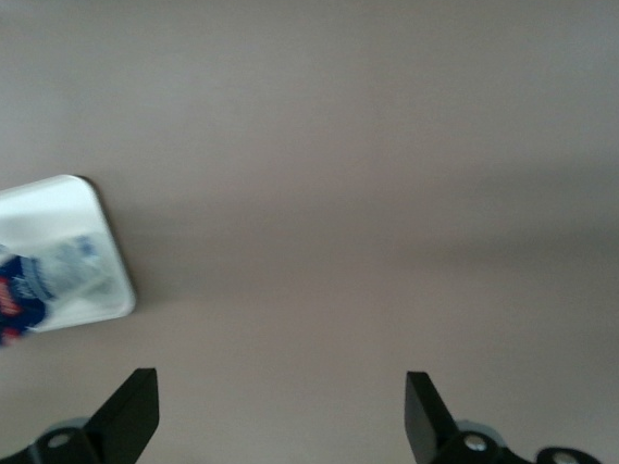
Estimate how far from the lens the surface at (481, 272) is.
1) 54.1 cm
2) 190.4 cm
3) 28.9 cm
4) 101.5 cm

1

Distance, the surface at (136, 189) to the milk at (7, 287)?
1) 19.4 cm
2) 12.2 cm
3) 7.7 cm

1

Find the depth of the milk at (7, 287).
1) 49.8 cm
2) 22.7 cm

1

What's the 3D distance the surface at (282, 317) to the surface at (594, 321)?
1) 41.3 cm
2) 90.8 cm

1

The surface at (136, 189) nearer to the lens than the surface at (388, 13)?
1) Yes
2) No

2

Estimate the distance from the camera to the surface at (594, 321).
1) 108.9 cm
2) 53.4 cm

2

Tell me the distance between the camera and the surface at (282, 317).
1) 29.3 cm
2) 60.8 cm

2

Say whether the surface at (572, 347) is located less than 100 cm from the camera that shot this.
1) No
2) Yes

2

